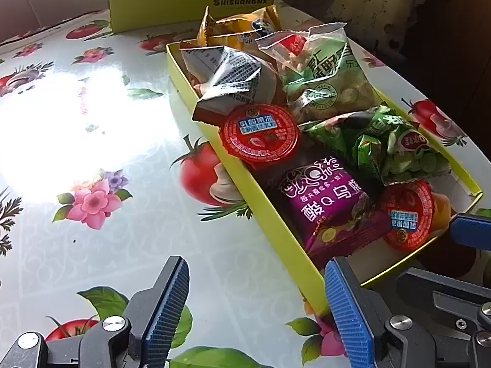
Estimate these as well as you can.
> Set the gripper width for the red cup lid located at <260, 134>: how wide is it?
Around 1.9 inches.
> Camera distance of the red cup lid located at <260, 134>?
Around 7.1 inches.
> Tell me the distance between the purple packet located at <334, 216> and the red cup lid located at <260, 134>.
Around 2.6 inches.
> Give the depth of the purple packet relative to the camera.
Around 6.2 inches.
